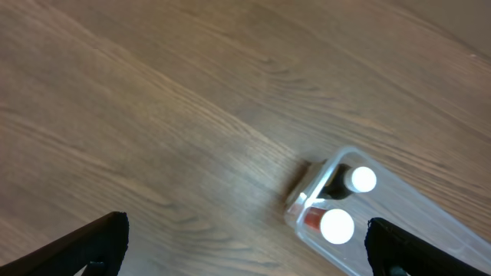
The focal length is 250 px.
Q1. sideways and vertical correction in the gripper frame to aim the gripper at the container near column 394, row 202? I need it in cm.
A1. 24.7cm right; 20.5cm down

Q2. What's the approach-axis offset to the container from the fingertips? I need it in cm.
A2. 25.3cm

